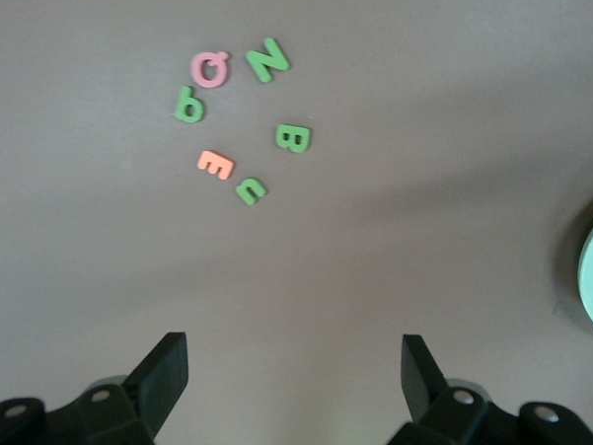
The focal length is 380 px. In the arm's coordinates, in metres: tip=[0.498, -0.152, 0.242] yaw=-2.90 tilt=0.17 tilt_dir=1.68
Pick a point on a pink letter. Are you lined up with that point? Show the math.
Pink letter: at (217, 60)
Going straight down, the gripper lands at: (313, 211)
Gap right in the image ≈ -0.085 m
Gap up in the image ≈ 0.151 m
Image right, in the arm's axes = (cos(yaw), sin(yaw)) = (cos(-2.90), sin(-2.90)) = (-0.971, -0.239)
Image up, in the arm's axes = (-sin(yaw), cos(yaw)) = (0.239, -0.971)
Move = gap right * image right + gap up * image up = -0.085 * (-0.971, -0.239) + 0.151 * (0.239, -0.971) = (0.119, -0.126) m
Target = tip + move = (0.498, -0.152) + (0.119, -0.126) = (0.617, -0.278) m
Distance to move = sqrt(0.119^2 + (-0.126)^2) = 0.173 m
Lined up (within 0.02 m)? 0.173 >= 0.02, so no
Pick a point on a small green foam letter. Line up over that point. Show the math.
Small green foam letter: at (260, 60)
Going straight down, the gripper lands at: (313, 211)
Gap right in the image ≈ -0.044 m
Gap up in the image ≈ 0.150 m
Image right, in the arm's axes = (cos(yaw), sin(yaw)) = (cos(-2.90), sin(-2.90)) = (-0.971, -0.239)
Image up, in the arm's axes = (-sin(yaw), cos(yaw)) = (0.239, -0.971)
Move = gap right * image right + gap up * image up = -0.044 * (-0.971, -0.239) + 0.150 * (0.239, -0.971) = (0.079, -0.135) m
Target = tip + move = (0.498, -0.152) + (0.079, -0.135) = (0.577, -0.287) m
Distance to move = sqrt(0.079^2 + (-0.135)^2) = 0.156 m
Lined up before the move (within 0.02 m)? 0.156 >= 0.02, so no
